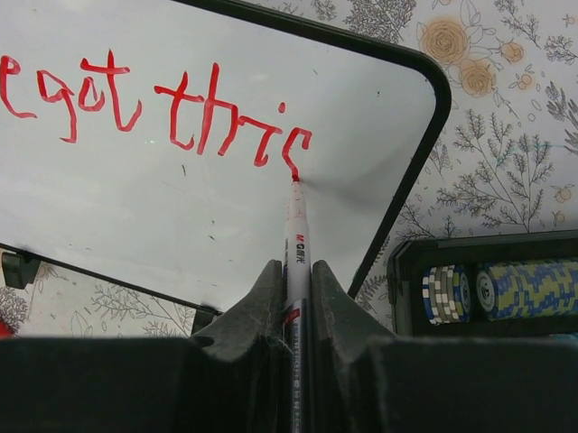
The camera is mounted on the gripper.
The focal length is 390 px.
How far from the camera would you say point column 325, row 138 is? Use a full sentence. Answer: Point column 325, row 138 has a depth from the camera of 6.6 inches.
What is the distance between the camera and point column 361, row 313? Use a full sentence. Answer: Seen from the camera, point column 361, row 313 lies at a depth of 3.6 inches.
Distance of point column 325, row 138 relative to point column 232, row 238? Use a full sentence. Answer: distance from point column 232, row 238 to point column 325, row 138 is roughly 3.5 inches
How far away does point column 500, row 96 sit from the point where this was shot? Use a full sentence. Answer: From the lens, point column 500, row 96 is about 12.6 inches away.
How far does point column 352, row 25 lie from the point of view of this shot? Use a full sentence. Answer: Relative to the camera, point column 352, row 25 sits at a depth of 12.9 inches.
